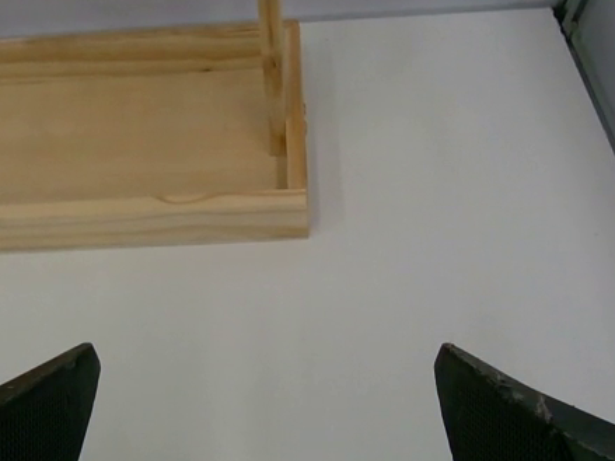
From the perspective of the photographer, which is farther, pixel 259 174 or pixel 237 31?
pixel 237 31

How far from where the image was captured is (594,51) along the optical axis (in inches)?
25.04

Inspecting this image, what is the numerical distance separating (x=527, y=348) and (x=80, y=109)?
49.0cm

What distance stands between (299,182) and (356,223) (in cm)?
7.2

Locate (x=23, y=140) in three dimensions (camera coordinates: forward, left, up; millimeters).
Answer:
(556, 293, 92)

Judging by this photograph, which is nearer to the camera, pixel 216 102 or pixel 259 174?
pixel 259 174

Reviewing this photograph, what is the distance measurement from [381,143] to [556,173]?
16.5cm

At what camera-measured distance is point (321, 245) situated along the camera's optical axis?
0.485m

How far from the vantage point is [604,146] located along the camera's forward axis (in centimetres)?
54.7

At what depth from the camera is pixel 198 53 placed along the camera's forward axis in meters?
0.591

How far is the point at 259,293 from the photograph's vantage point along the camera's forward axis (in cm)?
45.9

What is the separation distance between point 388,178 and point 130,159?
0.252m

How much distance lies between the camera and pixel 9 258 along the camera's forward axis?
48.1cm

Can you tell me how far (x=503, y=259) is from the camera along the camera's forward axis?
47.7 centimetres

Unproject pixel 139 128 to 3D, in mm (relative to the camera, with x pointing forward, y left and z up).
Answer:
(563, 172, 104)

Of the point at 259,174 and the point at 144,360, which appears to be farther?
the point at 259,174

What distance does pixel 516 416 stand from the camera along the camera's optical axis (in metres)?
0.101

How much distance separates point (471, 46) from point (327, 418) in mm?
445

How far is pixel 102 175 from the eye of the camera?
0.529 m

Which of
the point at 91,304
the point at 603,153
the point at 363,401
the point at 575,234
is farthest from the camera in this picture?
the point at 603,153

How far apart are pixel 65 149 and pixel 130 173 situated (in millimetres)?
80

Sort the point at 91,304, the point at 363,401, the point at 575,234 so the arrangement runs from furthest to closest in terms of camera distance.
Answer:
the point at 575,234 → the point at 91,304 → the point at 363,401

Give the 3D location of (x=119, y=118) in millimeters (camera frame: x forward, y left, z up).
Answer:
(571, 195, 116)
